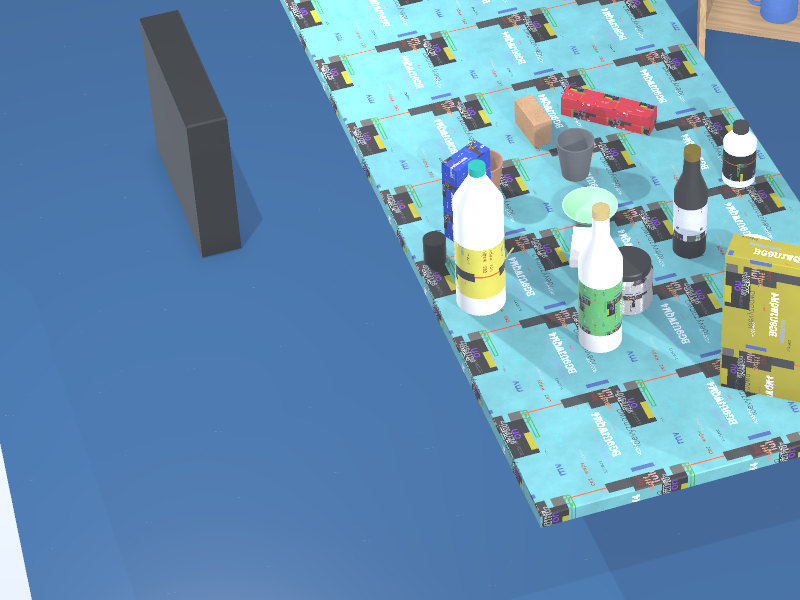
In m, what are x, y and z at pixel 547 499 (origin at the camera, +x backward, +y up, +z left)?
(-4.649, -0.329, -0.243)

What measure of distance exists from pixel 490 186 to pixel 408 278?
144.0cm

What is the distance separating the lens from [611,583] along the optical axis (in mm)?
5567

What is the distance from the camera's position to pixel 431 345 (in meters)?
6.087

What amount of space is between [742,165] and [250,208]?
1.607m

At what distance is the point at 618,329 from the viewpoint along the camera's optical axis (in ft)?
16.009

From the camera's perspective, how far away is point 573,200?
5177 millimetres

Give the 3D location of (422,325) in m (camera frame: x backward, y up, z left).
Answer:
(-6.134, -0.055, -0.049)

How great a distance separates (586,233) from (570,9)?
2.279ft

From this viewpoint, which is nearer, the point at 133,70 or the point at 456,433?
the point at 456,433

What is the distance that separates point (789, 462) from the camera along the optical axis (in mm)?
5786

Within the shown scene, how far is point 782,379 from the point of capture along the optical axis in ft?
15.627

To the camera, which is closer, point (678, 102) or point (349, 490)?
point (678, 102)

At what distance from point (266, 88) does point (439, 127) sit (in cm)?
146.3

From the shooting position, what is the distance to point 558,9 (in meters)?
5.621

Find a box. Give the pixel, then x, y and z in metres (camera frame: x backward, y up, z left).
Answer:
[533,121], at (-5.280, 0.334, -0.250)

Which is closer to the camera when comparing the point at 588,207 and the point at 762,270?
the point at 762,270

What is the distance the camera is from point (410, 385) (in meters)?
6.000
